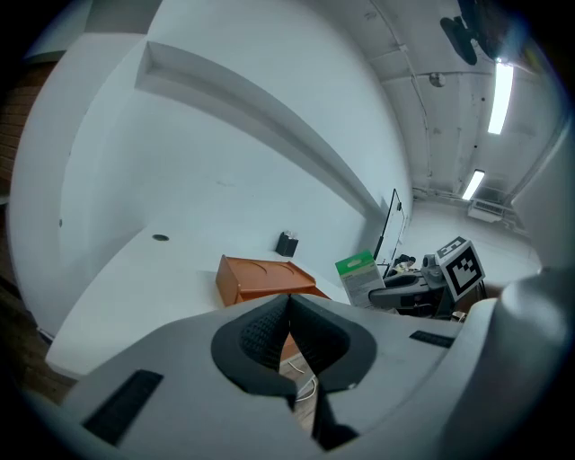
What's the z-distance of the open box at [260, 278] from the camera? 33.5 cm
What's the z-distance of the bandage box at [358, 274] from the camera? 22.9 cm
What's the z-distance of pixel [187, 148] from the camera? 49.7 cm
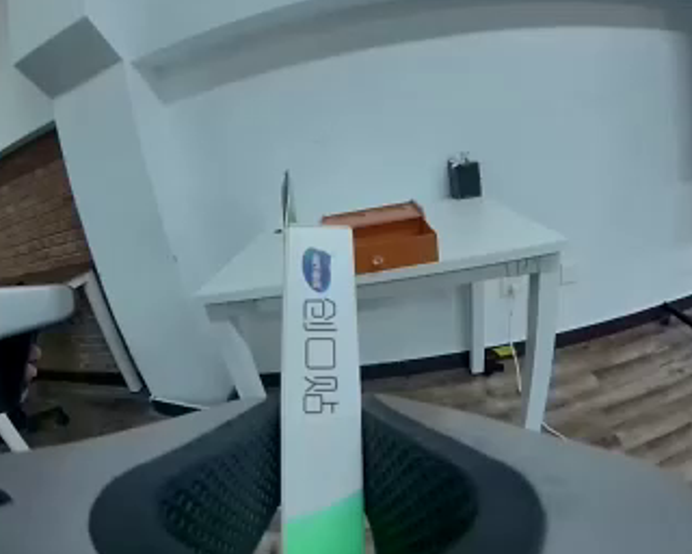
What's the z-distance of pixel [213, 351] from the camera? 139.1 cm
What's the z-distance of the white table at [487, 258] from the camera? 68.9 cm
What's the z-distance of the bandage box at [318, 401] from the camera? 9.9 cm
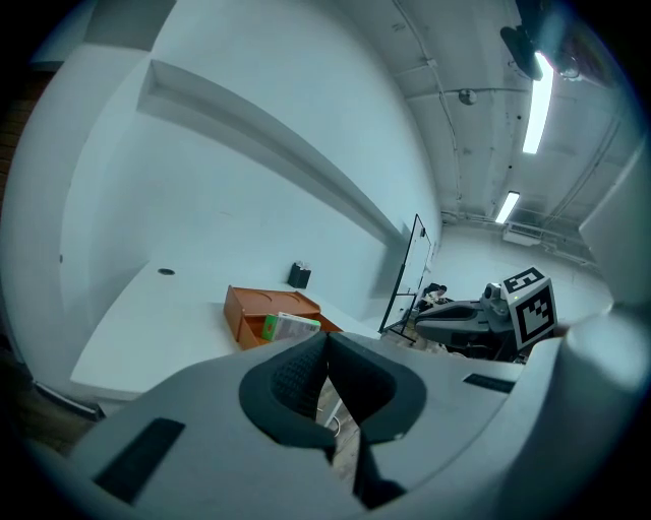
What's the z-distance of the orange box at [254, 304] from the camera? 38.9 cm
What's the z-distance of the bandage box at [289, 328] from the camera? 33.7 cm
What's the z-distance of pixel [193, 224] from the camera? 57.0 cm
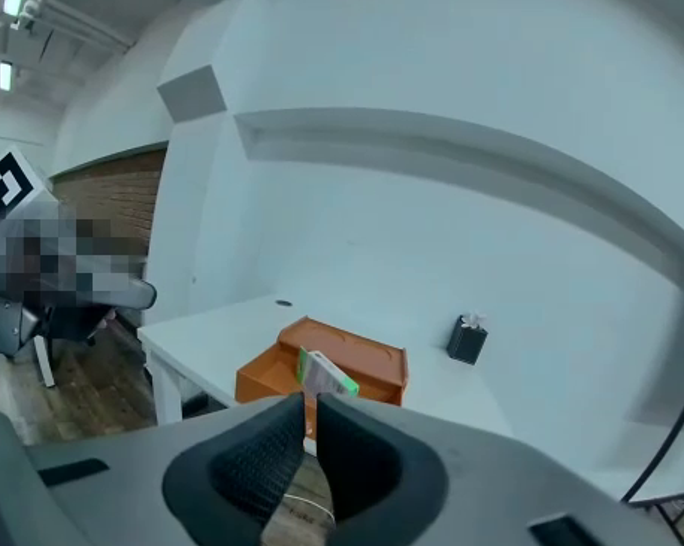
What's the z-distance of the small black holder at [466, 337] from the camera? 75.2 cm
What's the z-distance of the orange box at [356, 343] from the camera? 51.7 cm
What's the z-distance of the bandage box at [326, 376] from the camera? 33.8 cm
